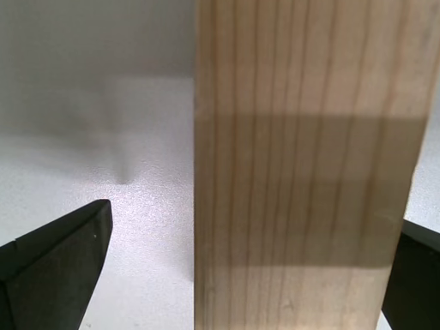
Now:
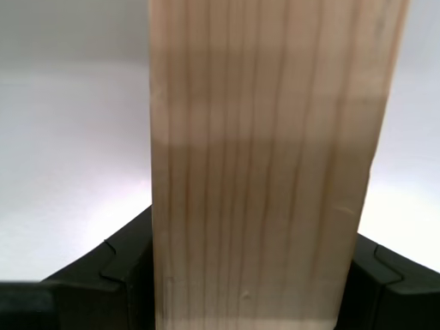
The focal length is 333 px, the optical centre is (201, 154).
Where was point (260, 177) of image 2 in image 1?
moved
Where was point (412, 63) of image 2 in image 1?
out of view
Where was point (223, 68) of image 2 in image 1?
moved
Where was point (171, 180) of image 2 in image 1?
moved
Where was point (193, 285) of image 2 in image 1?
moved
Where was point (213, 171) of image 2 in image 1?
moved
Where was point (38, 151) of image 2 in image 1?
out of view
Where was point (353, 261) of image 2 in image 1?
on the gripper
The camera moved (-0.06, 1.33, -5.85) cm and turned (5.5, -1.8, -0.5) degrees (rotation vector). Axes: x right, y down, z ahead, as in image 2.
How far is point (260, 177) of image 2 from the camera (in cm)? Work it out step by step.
Same point in image 1: it moved, so can't triangulate
Depth by eye ≈ 6.1 cm
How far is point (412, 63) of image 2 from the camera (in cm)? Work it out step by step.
Same point in image 1: out of view, so can't triangulate
Depth by eye ≈ 16.8 cm
